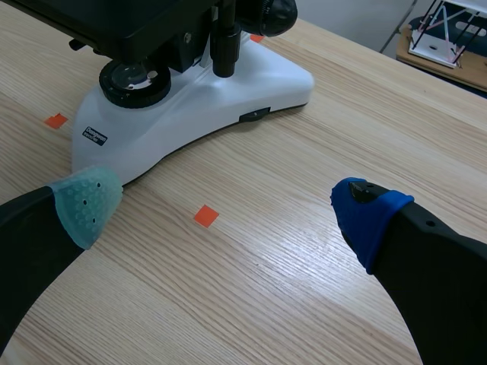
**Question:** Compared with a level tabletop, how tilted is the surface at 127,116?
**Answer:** about 26 deg

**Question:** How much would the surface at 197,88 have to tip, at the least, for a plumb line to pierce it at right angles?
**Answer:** about 31 deg

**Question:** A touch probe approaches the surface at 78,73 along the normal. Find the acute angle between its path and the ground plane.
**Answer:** about 90 deg

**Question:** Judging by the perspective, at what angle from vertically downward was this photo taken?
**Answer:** about 30 deg

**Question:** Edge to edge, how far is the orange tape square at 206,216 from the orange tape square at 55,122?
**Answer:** about 19.6 cm

